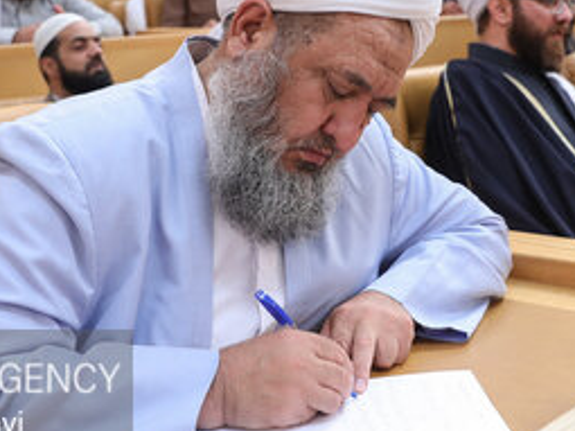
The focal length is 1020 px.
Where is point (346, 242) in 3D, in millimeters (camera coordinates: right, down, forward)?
(84, 38, 1463)

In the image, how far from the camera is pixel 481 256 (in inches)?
59.3

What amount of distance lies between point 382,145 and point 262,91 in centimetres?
34

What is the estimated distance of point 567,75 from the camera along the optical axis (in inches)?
137

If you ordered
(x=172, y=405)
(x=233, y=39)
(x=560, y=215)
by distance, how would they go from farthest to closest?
(x=560, y=215) → (x=233, y=39) → (x=172, y=405)

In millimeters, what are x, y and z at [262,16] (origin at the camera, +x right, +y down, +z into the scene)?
(-32, -255, 1300)

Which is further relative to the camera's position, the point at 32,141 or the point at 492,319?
the point at 492,319

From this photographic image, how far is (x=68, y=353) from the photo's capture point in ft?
3.69

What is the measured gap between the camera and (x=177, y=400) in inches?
44.1

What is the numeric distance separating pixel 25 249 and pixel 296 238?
1.23 ft

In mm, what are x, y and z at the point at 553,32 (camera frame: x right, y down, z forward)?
(750, -513, 2823)

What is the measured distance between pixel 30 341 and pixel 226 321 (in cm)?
30

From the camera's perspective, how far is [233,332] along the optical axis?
1.36m

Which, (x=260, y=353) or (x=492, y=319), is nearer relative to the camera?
(x=260, y=353)

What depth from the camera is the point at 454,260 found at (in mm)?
1470

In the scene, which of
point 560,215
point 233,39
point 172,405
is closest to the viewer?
point 172,405

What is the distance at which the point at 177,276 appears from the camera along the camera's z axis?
1.30m

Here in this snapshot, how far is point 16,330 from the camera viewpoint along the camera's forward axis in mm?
1125

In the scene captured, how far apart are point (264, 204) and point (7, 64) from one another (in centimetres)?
334

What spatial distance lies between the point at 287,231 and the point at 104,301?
0.81 feet

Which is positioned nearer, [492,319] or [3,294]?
[3,294]

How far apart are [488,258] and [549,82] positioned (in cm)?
147

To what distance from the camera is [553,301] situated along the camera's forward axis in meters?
1.53
